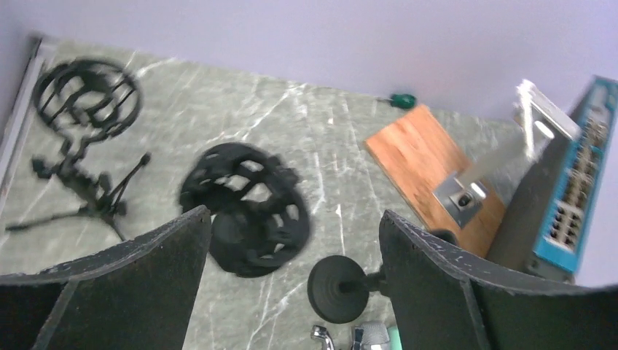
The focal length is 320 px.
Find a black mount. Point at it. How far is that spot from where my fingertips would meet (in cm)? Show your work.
Where the fingertips would meet: pixel (295, 214), depth ≈ 14.9 cm
Black mount: pixel (260, 229), depth ≈ 24.2 cm
Forward = object depth - fingertip depth = 24.2 - 14.9 = 9.3 cm
Right of the fingertips ≈ -3.1 cm
Down from the fingertips ≈ 2.3 cm
Straight-line distance = sqrt(forward^2 + right^2 + down^2) = sqrt(9.3^2 + (-3.1)^2 + 2.3^2) = 10.1 cm
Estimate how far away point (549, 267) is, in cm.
34.0
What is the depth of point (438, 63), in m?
0.666
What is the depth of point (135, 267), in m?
0.081
